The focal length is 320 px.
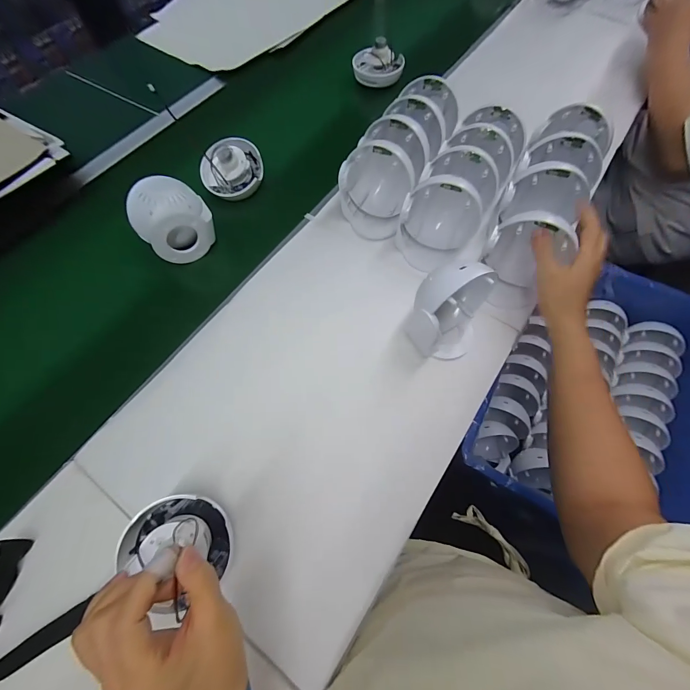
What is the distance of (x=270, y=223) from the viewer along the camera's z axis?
698 millimetres

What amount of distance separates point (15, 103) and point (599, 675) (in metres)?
2.35

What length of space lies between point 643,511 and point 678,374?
1.732ft

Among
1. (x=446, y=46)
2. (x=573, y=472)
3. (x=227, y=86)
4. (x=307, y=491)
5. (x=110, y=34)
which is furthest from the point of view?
(x=110, y=34)

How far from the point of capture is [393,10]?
1004mm

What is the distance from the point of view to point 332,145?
29.17 inches

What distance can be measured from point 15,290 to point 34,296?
0.03 m

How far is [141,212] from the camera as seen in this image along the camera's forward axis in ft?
1.53

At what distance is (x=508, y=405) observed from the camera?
2.103 feet

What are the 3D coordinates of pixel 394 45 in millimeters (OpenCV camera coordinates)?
(167, -997, 1064)

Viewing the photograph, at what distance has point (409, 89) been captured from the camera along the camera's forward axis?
1.696 ft

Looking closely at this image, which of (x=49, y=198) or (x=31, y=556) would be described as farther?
(x=49, y=198)

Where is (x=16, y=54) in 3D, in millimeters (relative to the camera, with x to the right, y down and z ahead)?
(-1379, -1217, 1340)

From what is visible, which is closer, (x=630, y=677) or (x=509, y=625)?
(x=630, y=677)

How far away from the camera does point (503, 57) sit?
0.94 metres

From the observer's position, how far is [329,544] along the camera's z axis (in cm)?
39.2

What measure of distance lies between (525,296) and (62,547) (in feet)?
2.23

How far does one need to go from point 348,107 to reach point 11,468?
112.3 centimetres

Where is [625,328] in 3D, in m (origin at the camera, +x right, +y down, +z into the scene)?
(0.623, -0.036, 0.710)

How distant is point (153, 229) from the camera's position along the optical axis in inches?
18.27

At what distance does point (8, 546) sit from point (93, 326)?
1.693 ft

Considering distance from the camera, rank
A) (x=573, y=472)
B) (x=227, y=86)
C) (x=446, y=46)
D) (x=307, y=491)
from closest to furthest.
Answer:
(x=573, y=472), (x=307, y=491), (x=227, y=86), (x=446, y=46)
